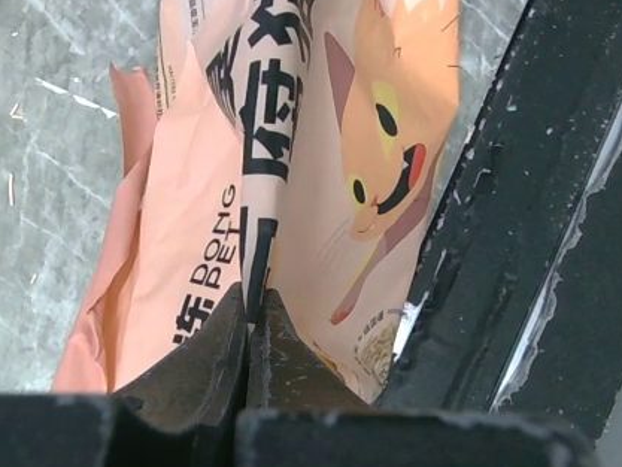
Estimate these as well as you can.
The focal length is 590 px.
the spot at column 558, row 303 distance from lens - 29.6 centimeters
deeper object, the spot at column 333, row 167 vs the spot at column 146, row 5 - the spot at column 146, row 5
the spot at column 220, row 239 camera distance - 17.0 centimeters
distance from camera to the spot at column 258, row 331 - 10.9 centimeters
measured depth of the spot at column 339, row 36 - 15.7 centimeters
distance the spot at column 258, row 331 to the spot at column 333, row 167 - 6.6 centimeters
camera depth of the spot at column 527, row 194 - 30.0 centimeters
